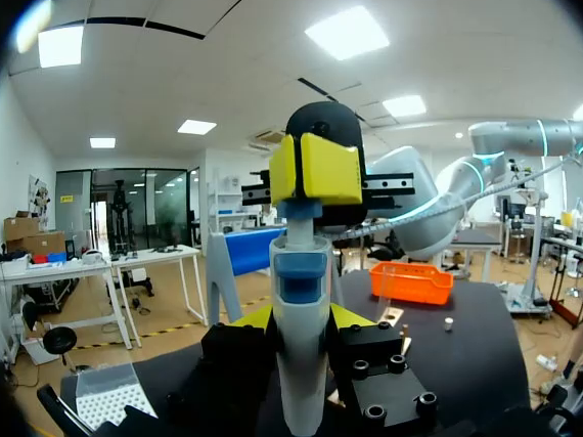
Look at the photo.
Is the surface at [351, 47] in front of the surface at [259, 136], as seen from the camera? Yes
Distance of the surface at [239, 51] from the lens, in meters? Roughly is fine. Use a full sentence. Relative to the camera, the surface at [239, 51] sits at a depth of 1.7m.
I'd like to know the distance between the surface at [239, 51] and the surface at [153, 187]. Answer in meters. Roughly is fine. Use a full sentence. The segment joining the surface at [239, 51] and the surface at [153, 187] has a length of 4.7m.
From where the camera stands, is the surface at [163, 60] or the surface at [292, 78] closer? Use a full sentence. Measured from the camera, the closer of the surface at [163, 60] and the surface at [292, 78] is the surface at [163, 60].
Estimate the distance that separates the surface at [351, 47] and the surface at [292, 78]. Answer in meters. Roughly is fine. Use a full sentence. Going straight from the surface at [351, 47] to the surface at [292, 78] covers 0.9m.
How much larger is the depth of the surface at [153, 187] than that of the surface at [116, 200], in meters? Roughly is fine. Use a full sentence. The depth offset of the surface at [153, 187] relative to the surface at [116, 200] is 2.7m.
